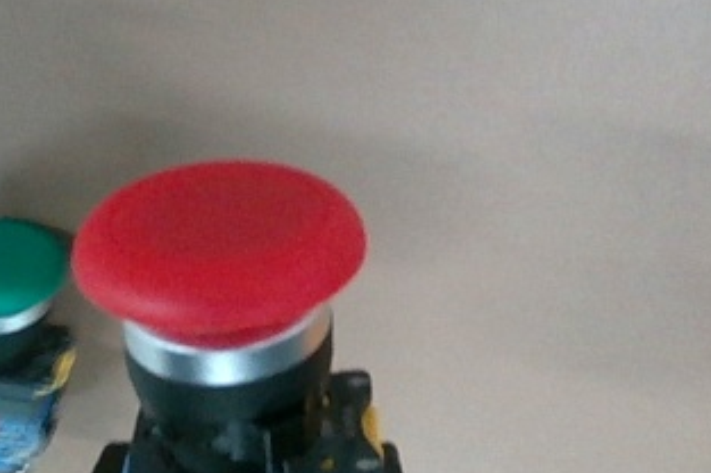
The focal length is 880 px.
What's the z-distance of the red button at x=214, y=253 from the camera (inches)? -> about 4.5 inches
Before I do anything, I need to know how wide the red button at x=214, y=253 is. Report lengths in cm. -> about 3.9 centimetres
